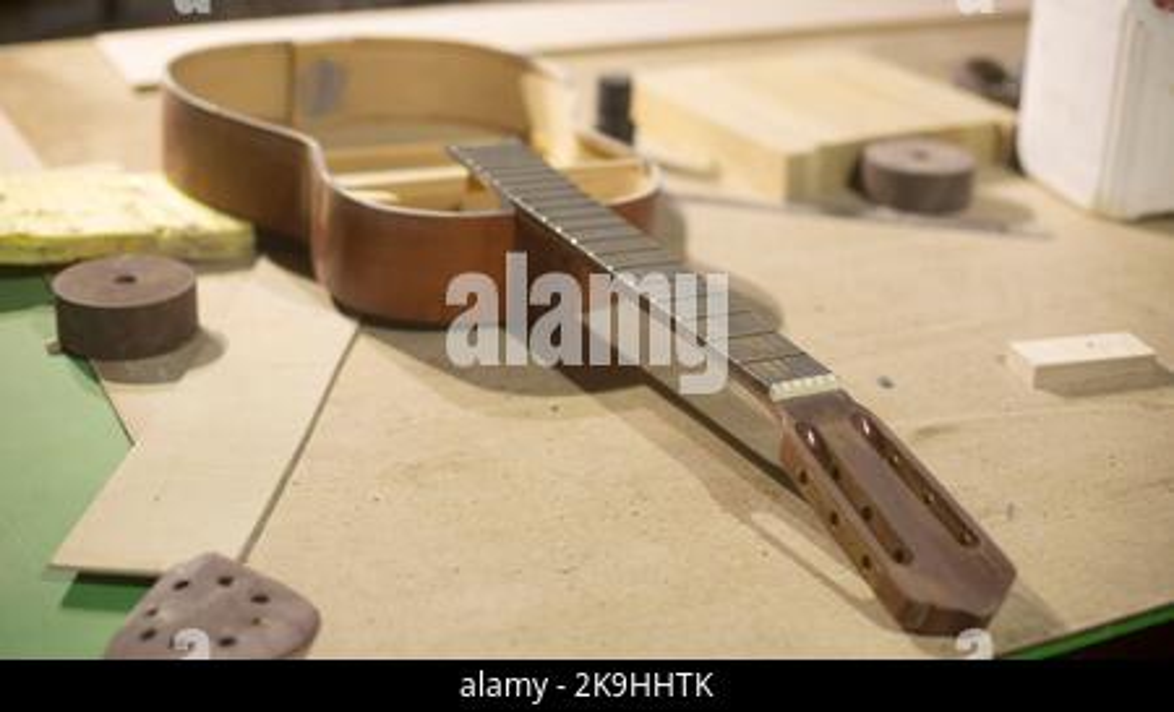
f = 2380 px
[request] How wide is the white wooden block located at (1086, 363), so I know how far to open the claw? I need it in meters. Format: JSON
[reply] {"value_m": 0.05}
[request] Now determine: the guitar body rim located at (335, 215) or the light wooden plank located at (804, 118), which is farther from the camera? Format: JSON
[reply] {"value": "light wooden plank"}
[request] What's the minimum gripper opening that fits around the round wooden block located at (126, 306)? I need it in meters. Format: JSON
[reply] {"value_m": 0.11}
[request] Report the longest visible dimension of the white wooden block located at (1086, 363). I need it in meters. Format: JSON
[reply] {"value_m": 0.12}
